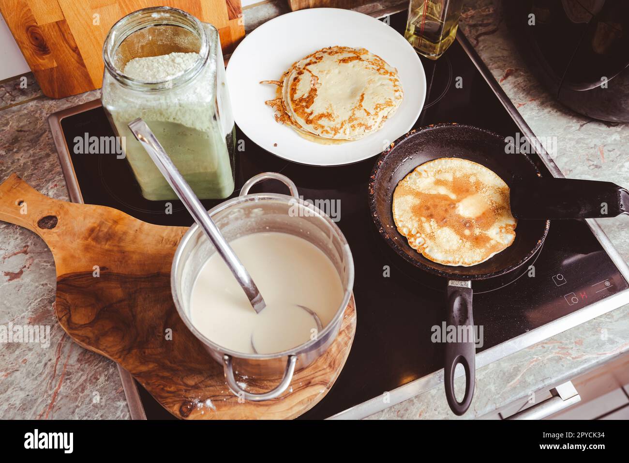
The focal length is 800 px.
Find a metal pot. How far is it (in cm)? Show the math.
Location: (251, 223)
Edges: (257, 398), (268, 172)
Apparent size = sqrt((268 - 257)^2 + (398 - 172)^2) = 226 px
Real size: about 23.8 cm
Distance = focal length * real size / apparent size = 800 * 23.8 / 226 = 84.2 cm
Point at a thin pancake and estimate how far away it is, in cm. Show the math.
Location: (337, 93)
Edges: (266, 102), (401, 87)
Apparent size = sqrt((401 - 266)^2 + (102 - 87)^2) = 136 px
Real size: about 17.7 cm
Distance = focal length * real size / apparent size = 800 * 17.7 / 136 = 104.1 cm
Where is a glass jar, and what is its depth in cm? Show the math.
Location: (173, 101)
Edges: (142, 10), (203, 198)
Apparent size = sqrt((203 - 142)^2 + (198 - 10)^2) = 198 px
Real size: about 21.9 cm
Distance = focal length * real size / apparent size = 800 * 21.9 / 198 = 88.5 cm
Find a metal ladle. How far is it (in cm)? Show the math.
Location: (202, 215)
Edges: (132, 121), (319, 331)
Apparent size = sqrt((319 - 132)^2 + (331 - 121)^2) = 281 px
Real size: about 27.0 cm
Distance = focal length * real size / apparent size = 800 * 27.0 / 281 = 76.9 cm
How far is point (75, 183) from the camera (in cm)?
101.1
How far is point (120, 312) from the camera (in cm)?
90.9
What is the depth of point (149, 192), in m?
0.985
